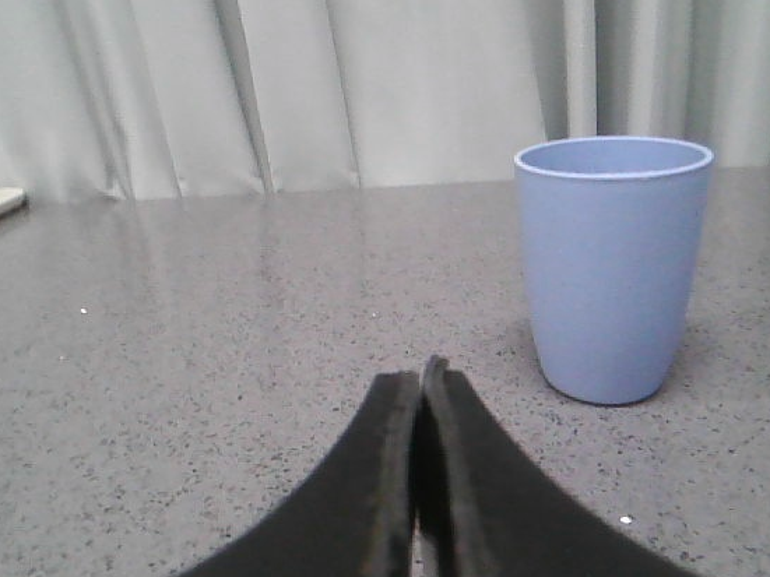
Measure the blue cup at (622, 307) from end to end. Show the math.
Physical size ≈ 11.9 cm
Endpoints: (612, 137), (628, 402)
Size in the image = √((628 − 612)² + (402 − 137)²) = 265 px
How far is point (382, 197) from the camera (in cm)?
65.3
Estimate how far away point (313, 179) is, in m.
0.68
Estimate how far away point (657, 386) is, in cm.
30.0
